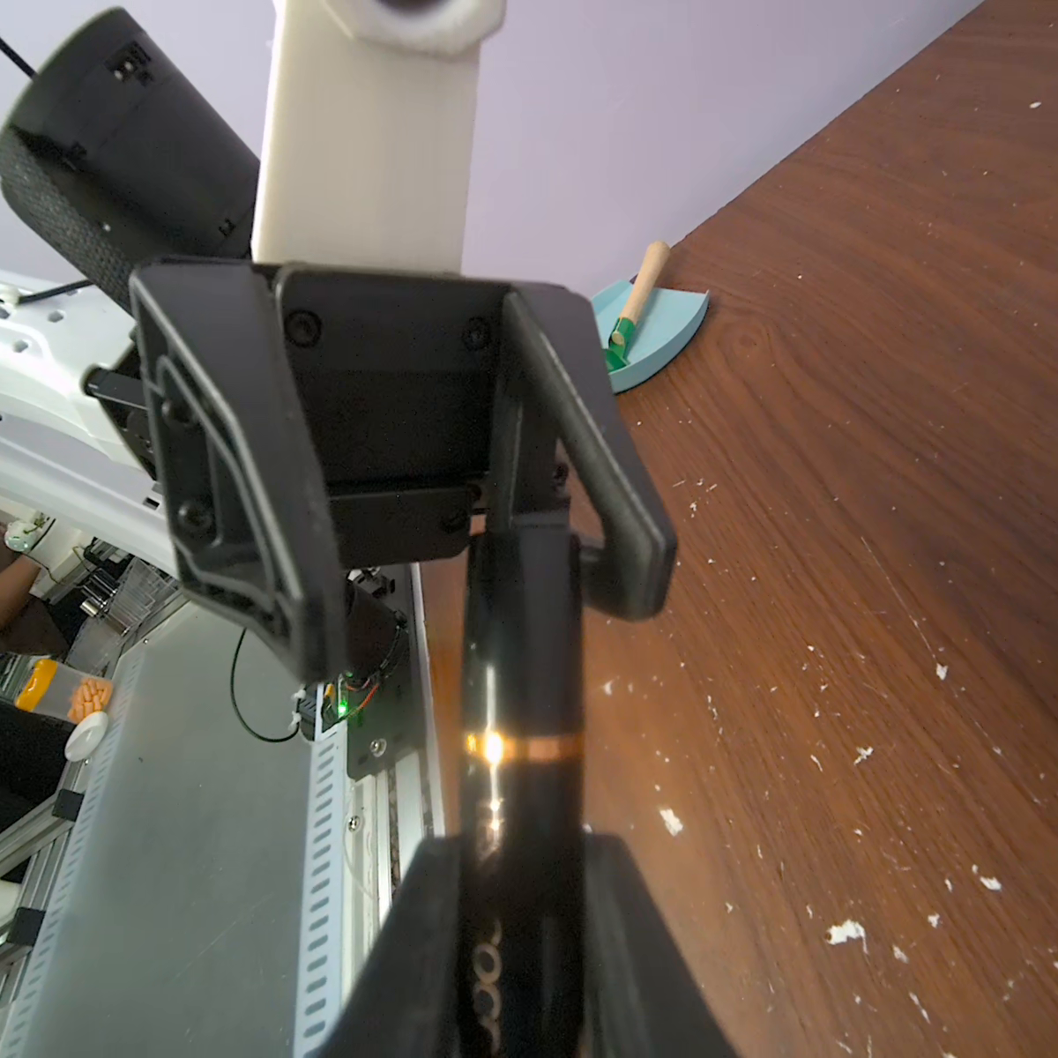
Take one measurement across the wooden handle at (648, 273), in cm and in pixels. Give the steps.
True size ≈ 8.4 cm
Edges: (629, 320), (662, 242)
Size in pixels = √((662 - 629)² + (320 - 242)²) = 85 px
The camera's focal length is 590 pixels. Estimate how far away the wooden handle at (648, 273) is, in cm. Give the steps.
Depth = focal length · true size / size in pixels = 590 · 8.4 / 85 = 58.3 cm
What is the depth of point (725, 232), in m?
0.571
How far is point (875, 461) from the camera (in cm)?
35.0
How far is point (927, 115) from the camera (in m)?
0.495
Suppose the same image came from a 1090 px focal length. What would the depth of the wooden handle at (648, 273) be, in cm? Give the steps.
Depth = focal length · true size / size in pixels = 1090 · 8.4 / 85 = 107.7 cm
